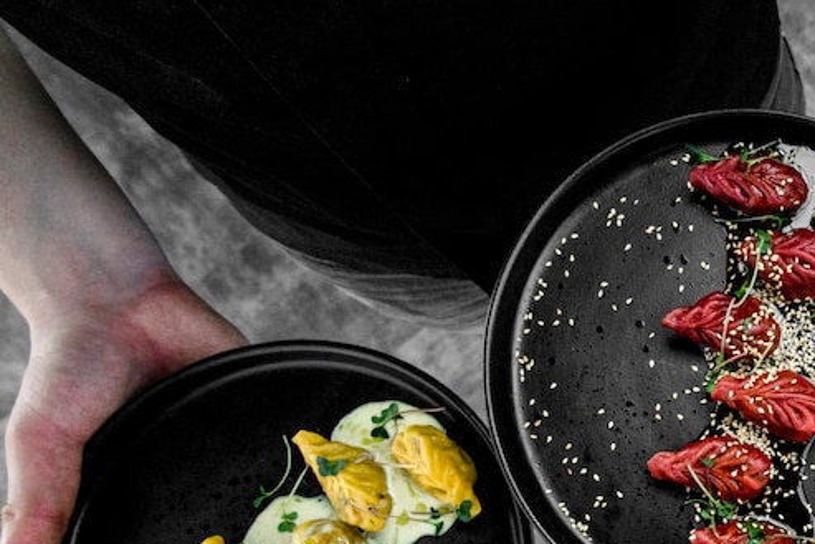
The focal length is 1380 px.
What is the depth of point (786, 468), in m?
0.669
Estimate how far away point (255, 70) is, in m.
0.547
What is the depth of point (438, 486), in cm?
74.0
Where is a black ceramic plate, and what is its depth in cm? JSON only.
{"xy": [650, 381], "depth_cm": 67.0}
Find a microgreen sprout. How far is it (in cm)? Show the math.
Pixel: (392, 419)
Opposite edges: (371, 429), (440, 407)
Apparent span = √((440 − 371)² + (429 − 407)²) = 72 px
True span ≈ 4.0 cm
Distance from the camera = focal length × true span ÷ apparent span = 1380 × 4.0 ÷ 72 = 76.7 cm
